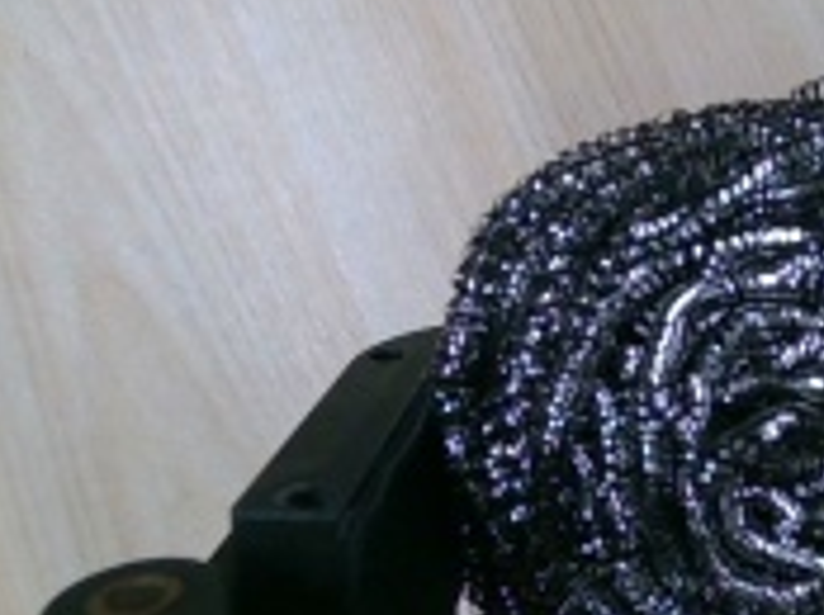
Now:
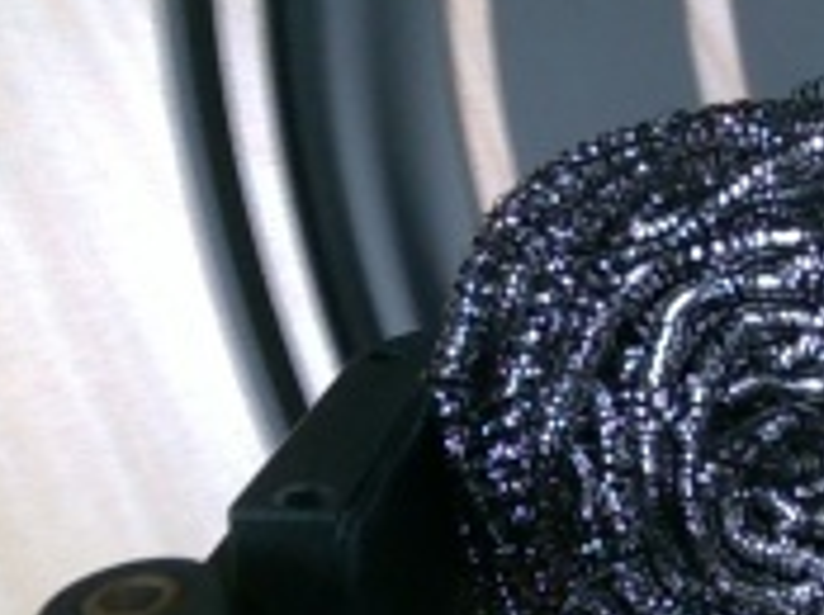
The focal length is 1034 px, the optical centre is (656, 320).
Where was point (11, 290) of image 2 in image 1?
out of view
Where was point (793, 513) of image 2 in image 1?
moved
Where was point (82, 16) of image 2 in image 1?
out of view
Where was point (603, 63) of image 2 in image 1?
out of view
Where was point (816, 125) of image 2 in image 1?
on the gripper
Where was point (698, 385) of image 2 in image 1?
moved
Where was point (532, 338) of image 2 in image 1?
moved
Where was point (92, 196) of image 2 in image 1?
out of view
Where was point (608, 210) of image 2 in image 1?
on the gripper
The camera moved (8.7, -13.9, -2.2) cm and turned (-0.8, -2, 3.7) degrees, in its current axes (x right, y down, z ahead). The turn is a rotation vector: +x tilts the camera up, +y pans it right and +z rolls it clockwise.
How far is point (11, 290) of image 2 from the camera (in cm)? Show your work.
In image 1: out of view, so can't triangulate
Estimated depth ≈ 18.3 cm
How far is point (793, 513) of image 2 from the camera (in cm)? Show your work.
In image 1: it moved, so can't triangulate
Estimated depth ≈ 6.6 cm
